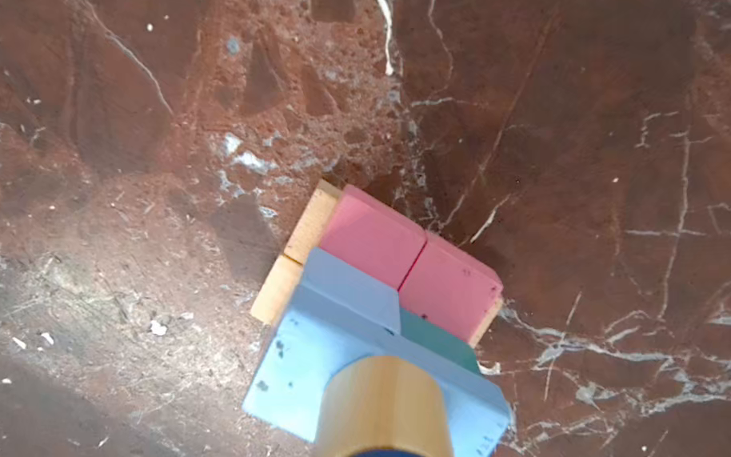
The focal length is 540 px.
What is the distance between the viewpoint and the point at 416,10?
0.18 m

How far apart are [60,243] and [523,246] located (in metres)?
0.17

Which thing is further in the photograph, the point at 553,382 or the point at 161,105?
the point at 553,382

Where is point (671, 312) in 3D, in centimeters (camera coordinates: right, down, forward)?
(11.7, 3.0, 20.3)

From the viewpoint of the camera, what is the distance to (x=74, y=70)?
7.22 inches

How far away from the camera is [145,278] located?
0.663 feet

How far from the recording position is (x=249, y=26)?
179 millimetres

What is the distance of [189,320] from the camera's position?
206mm

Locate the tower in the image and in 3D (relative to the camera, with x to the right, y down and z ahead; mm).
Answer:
[337, 351], at (-6, 27, 127)

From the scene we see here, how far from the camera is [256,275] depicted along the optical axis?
0.20 metres

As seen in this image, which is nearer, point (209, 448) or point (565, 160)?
point (565, 160)

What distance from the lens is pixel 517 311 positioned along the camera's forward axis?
20.4 cm

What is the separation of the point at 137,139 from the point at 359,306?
0.332 feet

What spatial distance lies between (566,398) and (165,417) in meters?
0.16

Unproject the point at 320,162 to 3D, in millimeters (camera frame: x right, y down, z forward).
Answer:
(-16, -21, 190)

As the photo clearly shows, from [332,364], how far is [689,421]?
0.561ft

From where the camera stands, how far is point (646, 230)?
0.640 feet

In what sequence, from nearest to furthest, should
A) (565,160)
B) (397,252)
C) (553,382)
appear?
(397,252)
(565,160)
(553,382)
